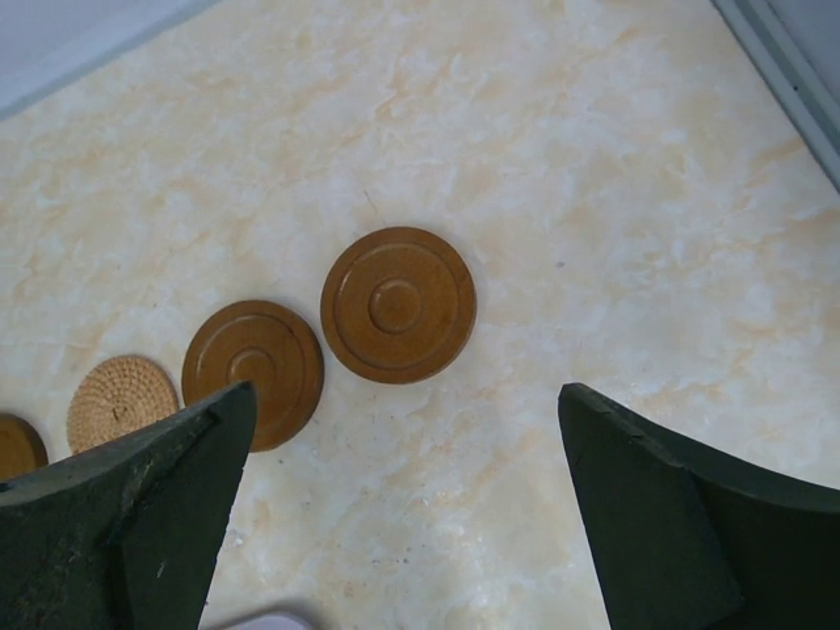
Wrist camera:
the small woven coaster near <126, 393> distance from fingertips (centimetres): 33.1
